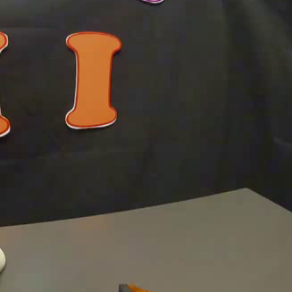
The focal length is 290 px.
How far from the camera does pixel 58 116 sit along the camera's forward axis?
74.3 centimetres

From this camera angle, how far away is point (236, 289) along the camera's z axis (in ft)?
0.827

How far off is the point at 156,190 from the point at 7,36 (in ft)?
2.312

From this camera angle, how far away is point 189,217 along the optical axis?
40.0cm

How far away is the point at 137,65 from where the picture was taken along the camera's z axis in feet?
2.762

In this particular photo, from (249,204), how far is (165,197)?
1.860ft

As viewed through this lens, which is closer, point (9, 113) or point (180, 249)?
point (180, 249)

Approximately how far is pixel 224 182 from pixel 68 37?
83.1 centimetres

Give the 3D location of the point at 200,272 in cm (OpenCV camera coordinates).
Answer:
(6.6, 14.5, 27.9)

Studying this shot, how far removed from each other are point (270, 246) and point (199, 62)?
79.0 centimetres

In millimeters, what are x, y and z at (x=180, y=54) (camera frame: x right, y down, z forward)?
(132, -339, 925)

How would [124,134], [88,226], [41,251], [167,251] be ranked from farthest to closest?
1. [124,134]
2. [88,226]
3. [167,251]
4. [41,251]

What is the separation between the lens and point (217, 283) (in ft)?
0.856

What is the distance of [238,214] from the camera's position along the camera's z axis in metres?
0.418

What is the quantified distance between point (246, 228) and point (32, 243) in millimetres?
284

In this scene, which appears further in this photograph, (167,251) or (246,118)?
(246,118)

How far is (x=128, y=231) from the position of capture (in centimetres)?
34.5

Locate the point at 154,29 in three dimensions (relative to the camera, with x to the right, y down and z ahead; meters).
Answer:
(0.053, -0.411, 0.854)

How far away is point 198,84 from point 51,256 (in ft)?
2.806

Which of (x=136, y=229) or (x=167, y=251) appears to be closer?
(x=167, y=251)

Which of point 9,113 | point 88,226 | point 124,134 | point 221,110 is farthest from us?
point 221,110

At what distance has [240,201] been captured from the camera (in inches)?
18.37

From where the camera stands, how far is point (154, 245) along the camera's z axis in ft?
1.056
